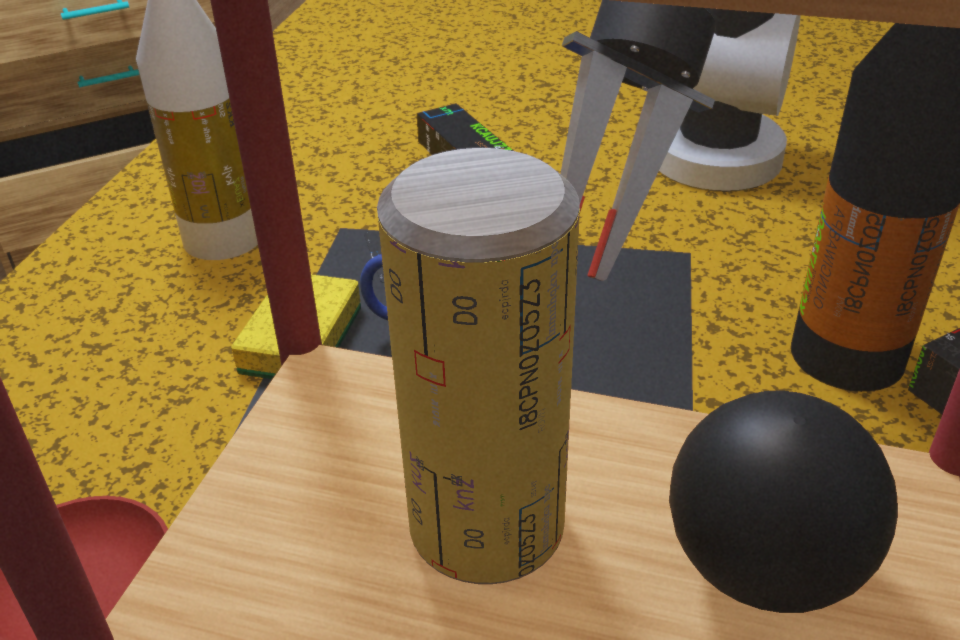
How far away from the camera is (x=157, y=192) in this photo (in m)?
1.001

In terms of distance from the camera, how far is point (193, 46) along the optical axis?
0.786 metres

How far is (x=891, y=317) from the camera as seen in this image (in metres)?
0.693

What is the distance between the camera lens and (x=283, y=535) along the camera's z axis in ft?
1.089

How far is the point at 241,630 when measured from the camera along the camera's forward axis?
30.2cm

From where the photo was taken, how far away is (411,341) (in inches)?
10.12

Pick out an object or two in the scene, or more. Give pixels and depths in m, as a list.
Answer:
- can [482, 355]: 0.250 m

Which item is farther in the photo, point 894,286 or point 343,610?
point 894,286

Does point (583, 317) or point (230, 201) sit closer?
point (583, 317)

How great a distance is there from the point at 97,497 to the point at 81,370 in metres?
0.177

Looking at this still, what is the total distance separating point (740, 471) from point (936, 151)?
0.430m

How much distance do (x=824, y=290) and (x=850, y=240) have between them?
0.165ft

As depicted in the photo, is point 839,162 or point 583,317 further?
point 583,317

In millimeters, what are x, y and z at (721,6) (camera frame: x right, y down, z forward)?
(32, -41, 126)

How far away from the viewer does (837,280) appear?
694 millimetres

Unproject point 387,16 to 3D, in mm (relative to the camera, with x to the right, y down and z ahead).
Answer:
(-133, -436, 1385)

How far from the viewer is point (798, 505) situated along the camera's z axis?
0.263 metres

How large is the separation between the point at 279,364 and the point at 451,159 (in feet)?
1.686
